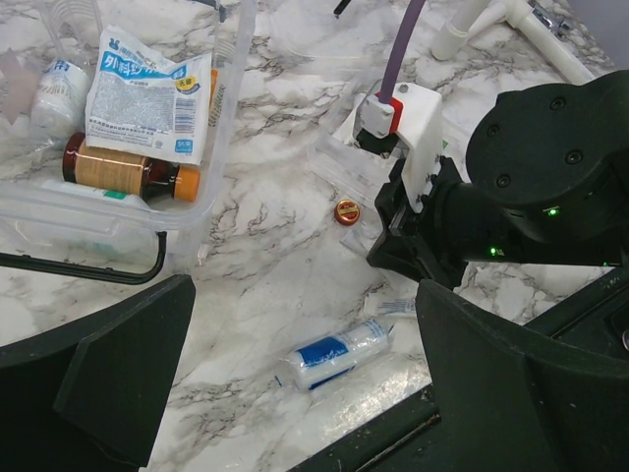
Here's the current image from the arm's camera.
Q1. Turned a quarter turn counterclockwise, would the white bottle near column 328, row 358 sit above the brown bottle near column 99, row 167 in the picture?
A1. Yes.

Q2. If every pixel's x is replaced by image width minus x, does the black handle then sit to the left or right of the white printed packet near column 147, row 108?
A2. Right.

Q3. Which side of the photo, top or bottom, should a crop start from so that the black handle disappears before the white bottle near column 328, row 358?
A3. Top.

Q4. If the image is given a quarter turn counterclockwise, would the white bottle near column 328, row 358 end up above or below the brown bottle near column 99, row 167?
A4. Above.

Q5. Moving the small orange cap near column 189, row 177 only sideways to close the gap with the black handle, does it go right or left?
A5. Left.

